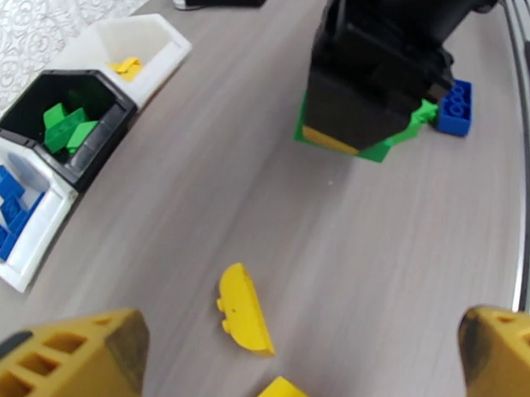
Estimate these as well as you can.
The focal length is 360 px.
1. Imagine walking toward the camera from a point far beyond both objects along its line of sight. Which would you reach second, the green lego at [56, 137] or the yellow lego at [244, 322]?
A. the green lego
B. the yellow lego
B
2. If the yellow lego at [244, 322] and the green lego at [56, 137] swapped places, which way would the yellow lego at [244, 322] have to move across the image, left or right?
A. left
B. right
A
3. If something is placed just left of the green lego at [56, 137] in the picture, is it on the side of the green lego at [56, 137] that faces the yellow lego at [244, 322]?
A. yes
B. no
B
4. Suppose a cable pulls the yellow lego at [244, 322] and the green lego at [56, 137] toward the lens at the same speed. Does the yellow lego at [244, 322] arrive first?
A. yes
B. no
A
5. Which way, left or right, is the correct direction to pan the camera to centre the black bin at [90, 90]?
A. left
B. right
A
